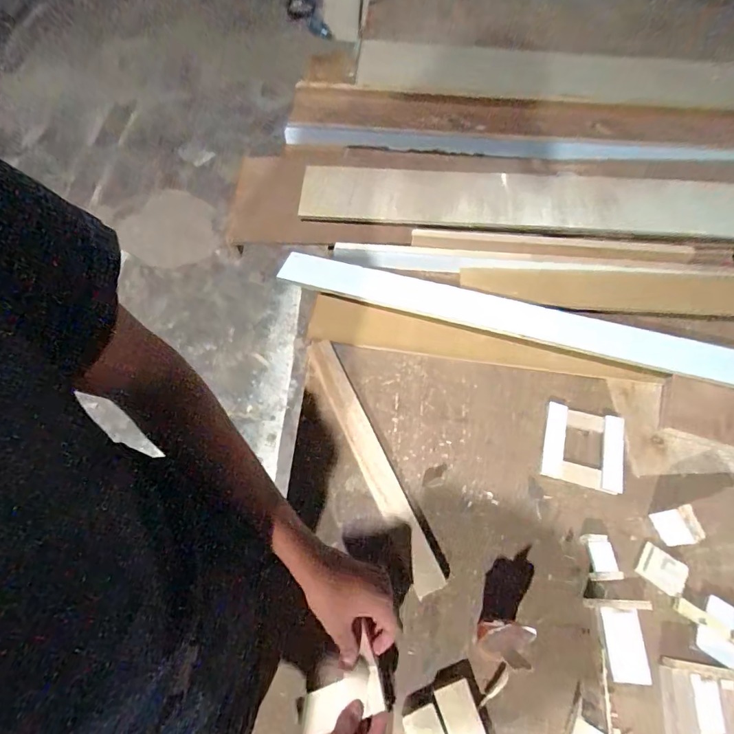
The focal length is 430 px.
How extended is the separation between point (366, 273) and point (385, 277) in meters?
0.036

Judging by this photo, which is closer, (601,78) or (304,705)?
(304,705)

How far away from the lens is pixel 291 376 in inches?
61.21

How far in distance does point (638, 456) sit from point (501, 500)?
219 mm

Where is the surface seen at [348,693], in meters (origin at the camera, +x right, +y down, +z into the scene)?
(-0.020, 0.365, 0.478)

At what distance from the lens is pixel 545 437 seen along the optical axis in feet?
2.132

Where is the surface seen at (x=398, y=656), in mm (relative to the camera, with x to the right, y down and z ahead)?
(39, 361, 533)

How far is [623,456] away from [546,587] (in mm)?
228

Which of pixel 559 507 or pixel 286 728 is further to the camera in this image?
pixel 559 507

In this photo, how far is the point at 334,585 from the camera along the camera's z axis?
0.475 metres

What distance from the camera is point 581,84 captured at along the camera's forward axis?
1084mm

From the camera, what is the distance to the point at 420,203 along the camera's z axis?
2.770ft

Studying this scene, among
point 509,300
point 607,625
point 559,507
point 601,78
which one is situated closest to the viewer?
point 607,625

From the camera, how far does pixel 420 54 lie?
104.6cm

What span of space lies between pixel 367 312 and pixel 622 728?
2.102 ft

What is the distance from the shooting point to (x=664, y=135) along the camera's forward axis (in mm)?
967

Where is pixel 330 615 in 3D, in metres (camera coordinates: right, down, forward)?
(-0.040, 0.273, 0.470)

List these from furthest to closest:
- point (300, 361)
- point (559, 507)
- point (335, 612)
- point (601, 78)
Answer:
point (300, 361) > point (601, 78) > point (559, 507) > point (335, 612)

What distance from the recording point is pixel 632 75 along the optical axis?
1.149 metres

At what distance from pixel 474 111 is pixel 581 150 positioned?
0.239 metres

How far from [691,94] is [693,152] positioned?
0.623m

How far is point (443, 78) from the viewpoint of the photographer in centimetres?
119.3

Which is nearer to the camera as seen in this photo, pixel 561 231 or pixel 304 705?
pixel 304 705
